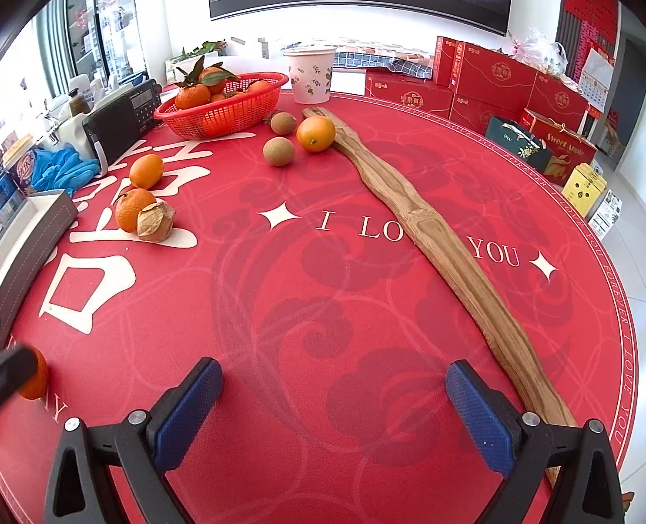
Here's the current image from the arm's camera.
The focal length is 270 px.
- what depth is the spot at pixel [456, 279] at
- Its depth is about 13.0 cm.
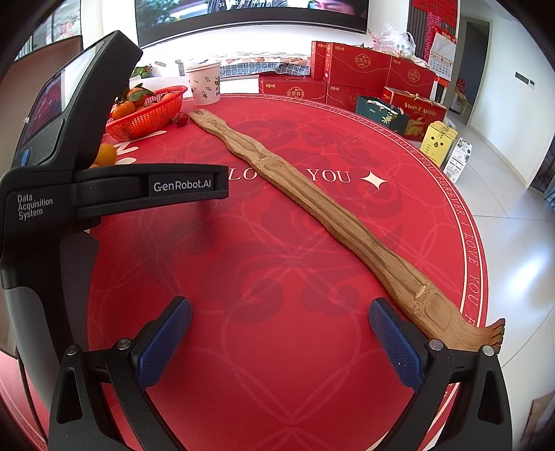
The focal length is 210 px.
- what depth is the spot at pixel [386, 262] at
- Its depth is about 12.2 cm.
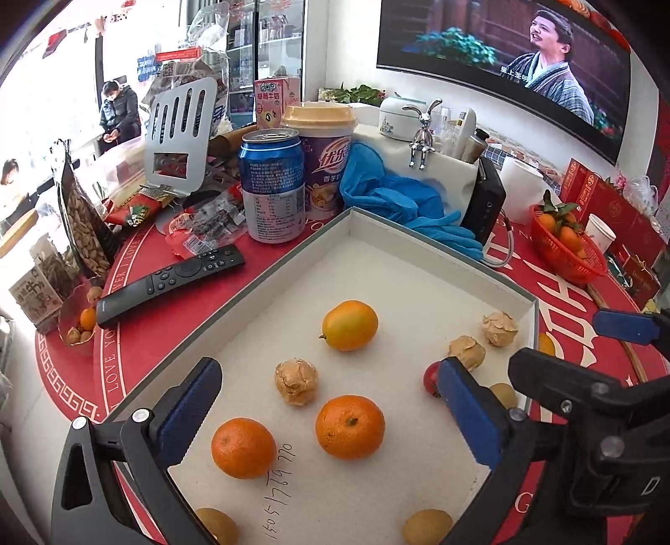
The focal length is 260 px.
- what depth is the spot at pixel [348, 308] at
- Its depth is about 16.8 cm.
